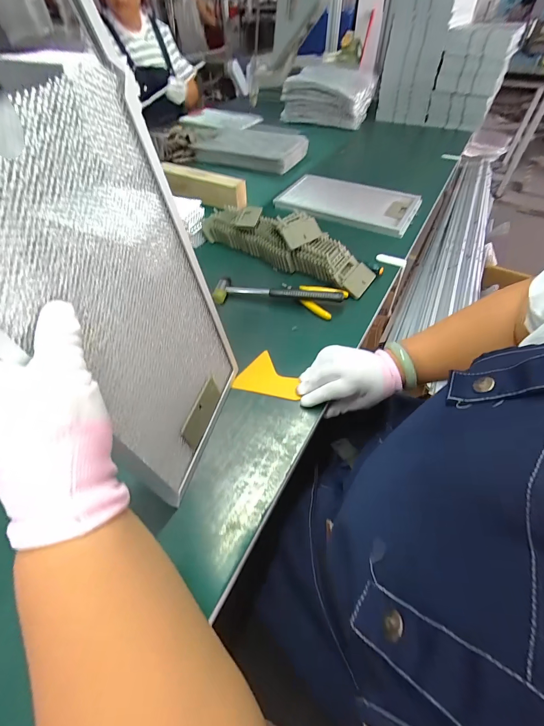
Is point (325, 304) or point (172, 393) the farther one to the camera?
point (325, 304)

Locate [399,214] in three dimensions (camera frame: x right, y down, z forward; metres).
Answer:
(0.308, -0.358, 0.742)

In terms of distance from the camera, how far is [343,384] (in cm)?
40.1

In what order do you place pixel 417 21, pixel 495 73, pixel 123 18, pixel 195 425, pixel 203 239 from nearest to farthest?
pixel 195 425 < pixel 203 239 < pixel 417 21 < pixel 495 73 < pixel 123 18

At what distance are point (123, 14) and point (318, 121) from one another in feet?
2.826

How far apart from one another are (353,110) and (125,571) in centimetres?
151.7

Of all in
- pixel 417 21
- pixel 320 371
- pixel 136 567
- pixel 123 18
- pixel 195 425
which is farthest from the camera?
pixel 123 18

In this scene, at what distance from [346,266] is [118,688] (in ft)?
1.962

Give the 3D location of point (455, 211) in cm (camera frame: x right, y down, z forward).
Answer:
(56.4, -46.5, 94.8)

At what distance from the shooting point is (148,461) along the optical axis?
0.295m

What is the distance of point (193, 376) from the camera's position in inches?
14.44

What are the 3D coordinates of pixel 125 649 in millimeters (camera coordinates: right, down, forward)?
(-77, 151, 162)

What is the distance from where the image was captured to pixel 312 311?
0.556 m

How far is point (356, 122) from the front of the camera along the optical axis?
119.4cm

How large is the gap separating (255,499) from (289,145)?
0.988 metres

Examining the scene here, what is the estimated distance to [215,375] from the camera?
41.1 centimetres

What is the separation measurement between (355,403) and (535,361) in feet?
0.751

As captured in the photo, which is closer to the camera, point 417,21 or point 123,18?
point 417,21

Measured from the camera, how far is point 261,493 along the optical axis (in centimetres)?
35.8

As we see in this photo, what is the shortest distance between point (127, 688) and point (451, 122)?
5.349ft

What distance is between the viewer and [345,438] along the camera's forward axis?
1.450 feet

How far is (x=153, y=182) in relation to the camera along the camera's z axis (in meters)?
0.268

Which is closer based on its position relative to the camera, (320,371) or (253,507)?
(253,507)
